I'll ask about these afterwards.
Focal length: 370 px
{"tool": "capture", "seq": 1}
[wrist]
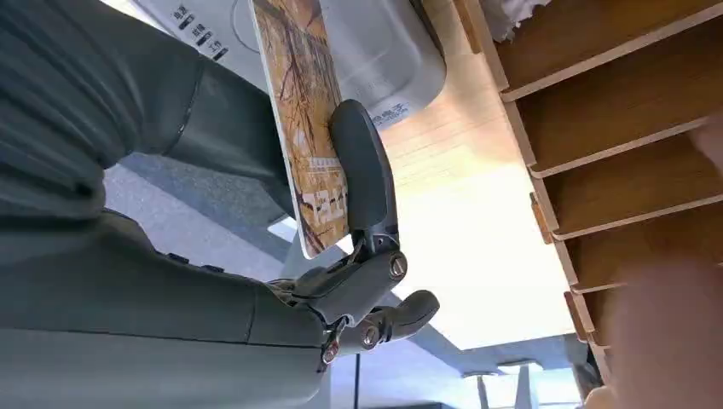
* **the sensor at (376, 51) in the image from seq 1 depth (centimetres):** 15.0
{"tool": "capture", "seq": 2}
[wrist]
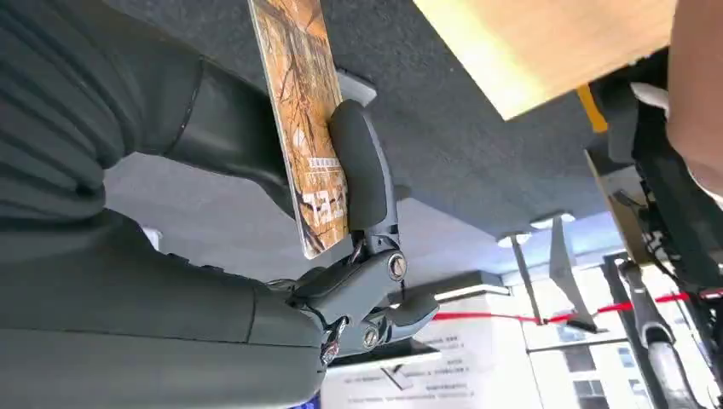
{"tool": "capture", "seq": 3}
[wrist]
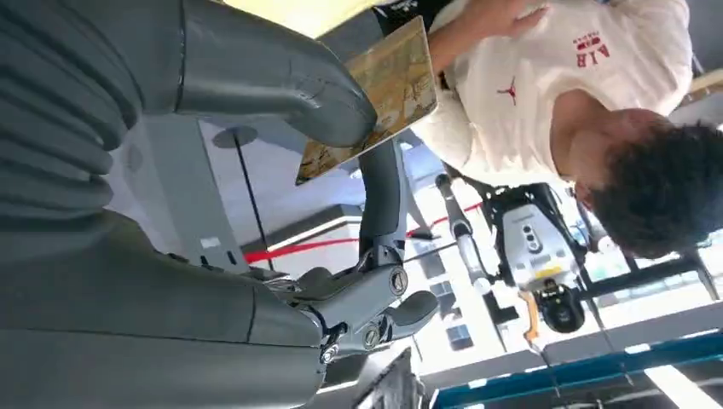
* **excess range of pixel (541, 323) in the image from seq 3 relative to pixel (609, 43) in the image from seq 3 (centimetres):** 88.2
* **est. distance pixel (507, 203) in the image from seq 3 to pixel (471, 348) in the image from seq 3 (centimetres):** 388.1
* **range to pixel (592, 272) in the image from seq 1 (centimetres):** 13.1
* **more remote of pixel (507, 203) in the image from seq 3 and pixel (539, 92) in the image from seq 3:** pixel (507, 203) in the image from seq 3
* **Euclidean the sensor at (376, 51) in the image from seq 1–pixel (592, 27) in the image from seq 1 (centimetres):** 7.7
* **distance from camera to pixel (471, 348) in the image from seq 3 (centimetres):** 499.5
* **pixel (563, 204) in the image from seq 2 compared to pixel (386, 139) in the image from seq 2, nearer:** pixel (386, 139) in the image from seq 2
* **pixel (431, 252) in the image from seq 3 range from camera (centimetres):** 533.8
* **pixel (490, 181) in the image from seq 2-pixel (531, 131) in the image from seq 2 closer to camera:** pixel (531, 131) in the image from seq 2
